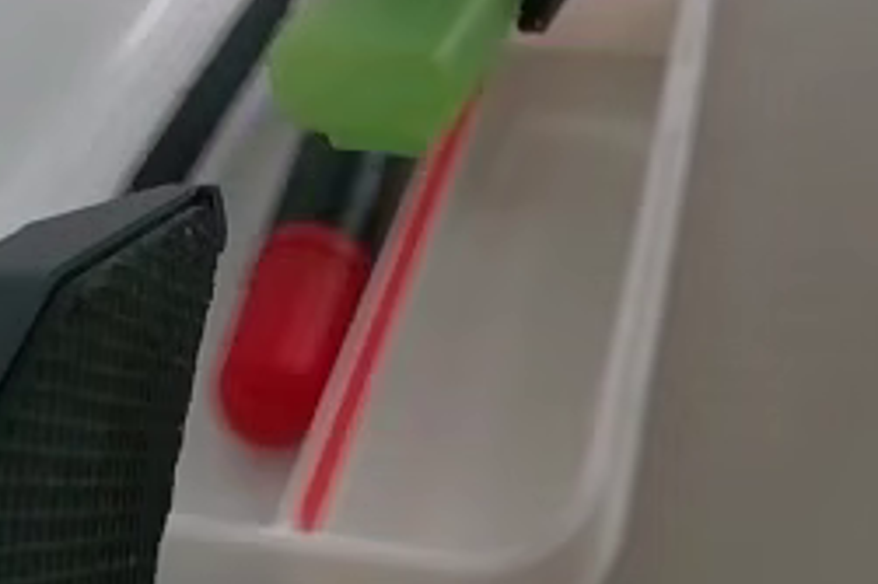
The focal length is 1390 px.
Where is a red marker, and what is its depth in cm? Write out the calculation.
Location: (327, 229)
Endpoints: (254, 272), (355, 312)
Span in pixels = √((355 - 254)² + (312 - 272)²) = 109 px
Actual span ≈ 1.5 cm
Depth = focal length · actual span / span in pixels = 1390 · 1.5 / 109 = 19.1 cm
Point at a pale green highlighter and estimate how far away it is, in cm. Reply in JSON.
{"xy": [390, 47], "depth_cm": 19.0}
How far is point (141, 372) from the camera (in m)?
0.085
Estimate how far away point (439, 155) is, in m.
0.225
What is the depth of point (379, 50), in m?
0.190
